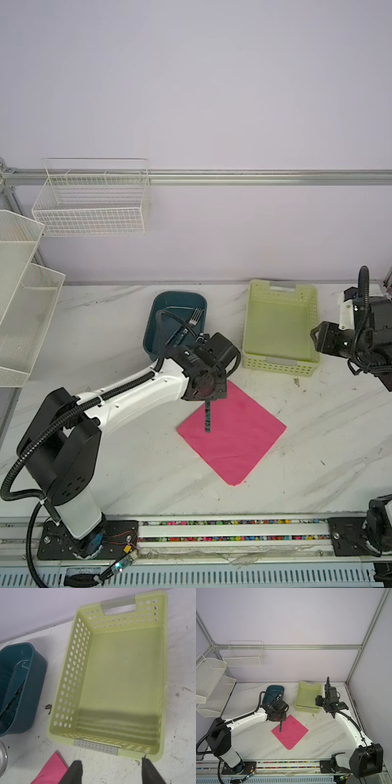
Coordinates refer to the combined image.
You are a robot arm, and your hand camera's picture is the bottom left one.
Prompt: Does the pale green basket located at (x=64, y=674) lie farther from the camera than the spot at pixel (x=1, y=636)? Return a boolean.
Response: false

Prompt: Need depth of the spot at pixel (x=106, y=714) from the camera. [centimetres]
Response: 32.1

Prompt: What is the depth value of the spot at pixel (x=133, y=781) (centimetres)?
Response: 26.0

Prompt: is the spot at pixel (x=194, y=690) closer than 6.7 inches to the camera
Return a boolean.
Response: false

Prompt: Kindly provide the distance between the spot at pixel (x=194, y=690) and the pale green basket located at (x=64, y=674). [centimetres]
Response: 27.1

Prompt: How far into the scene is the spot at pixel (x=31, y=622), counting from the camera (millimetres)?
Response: 544

